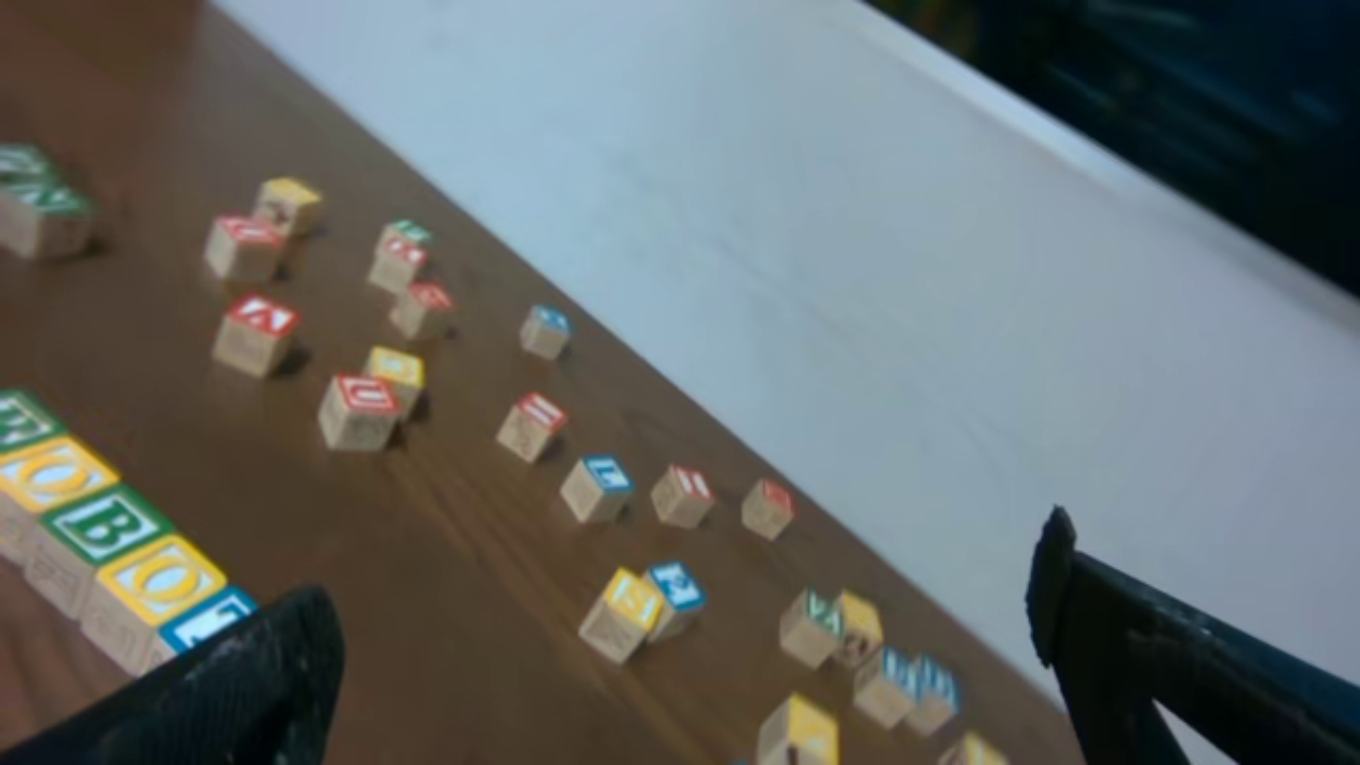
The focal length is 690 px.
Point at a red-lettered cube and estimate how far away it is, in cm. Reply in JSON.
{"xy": [243, 256], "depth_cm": 43.1}
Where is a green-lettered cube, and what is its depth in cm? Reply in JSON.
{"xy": [107, 523], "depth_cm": 24.5}
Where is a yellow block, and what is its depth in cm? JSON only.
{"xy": [54, 470], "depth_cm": 25.0}
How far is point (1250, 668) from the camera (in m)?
0.06
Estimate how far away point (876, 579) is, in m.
0.59
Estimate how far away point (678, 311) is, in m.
0.66
